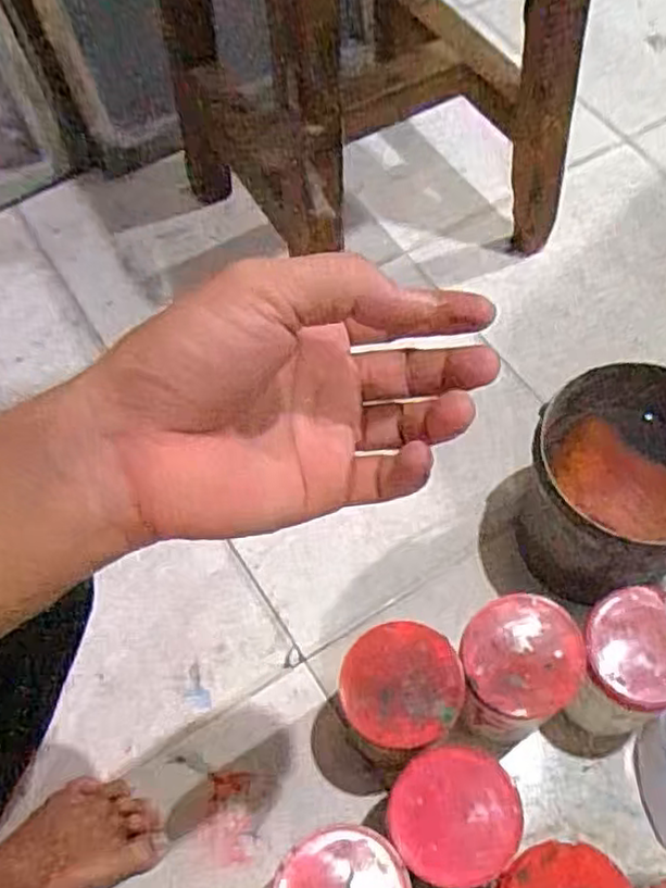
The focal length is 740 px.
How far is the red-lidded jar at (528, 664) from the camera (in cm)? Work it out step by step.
Edges: (501, 596), (501, 755)
Physical size ≈ 14.3 cm
Size in pixels = 755 - 596 = 159 px
Distance from the camera = focal length * physical size / size in pixels = 740 * 14.3 / 159 = 66.6 cm
